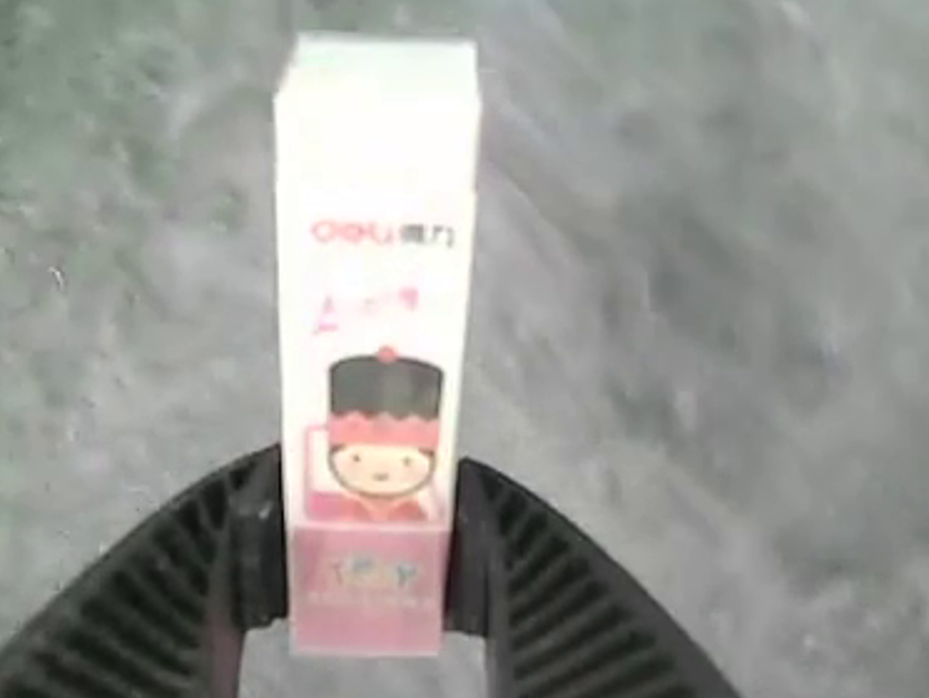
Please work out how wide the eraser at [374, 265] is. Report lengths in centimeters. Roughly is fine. 2
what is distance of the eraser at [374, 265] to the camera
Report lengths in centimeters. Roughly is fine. 11
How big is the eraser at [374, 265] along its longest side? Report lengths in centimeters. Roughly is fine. 7
